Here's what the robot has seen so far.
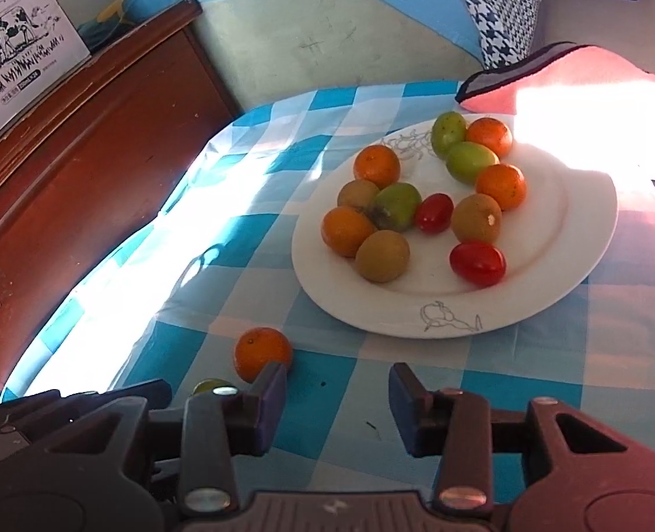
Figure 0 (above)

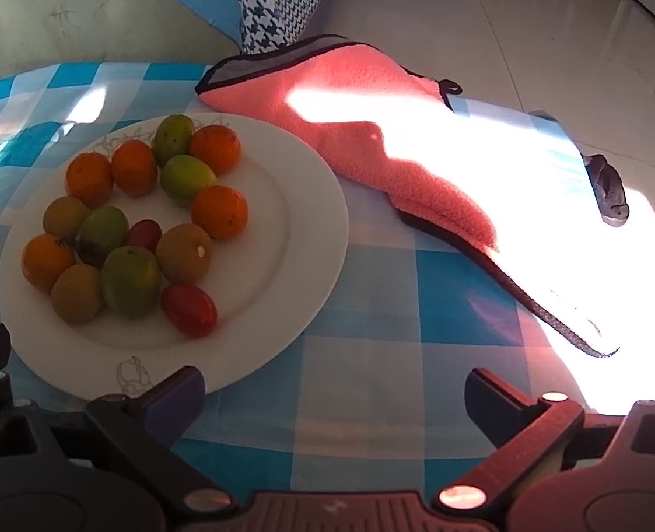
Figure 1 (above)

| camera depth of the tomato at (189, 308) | 18.4 cm |
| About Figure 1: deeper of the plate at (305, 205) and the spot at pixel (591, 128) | The spot at pixel (591, 128) |
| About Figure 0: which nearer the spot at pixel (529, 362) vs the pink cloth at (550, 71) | The spot at pixel (529, 362) |
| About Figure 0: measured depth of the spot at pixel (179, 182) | 47.0 cm |
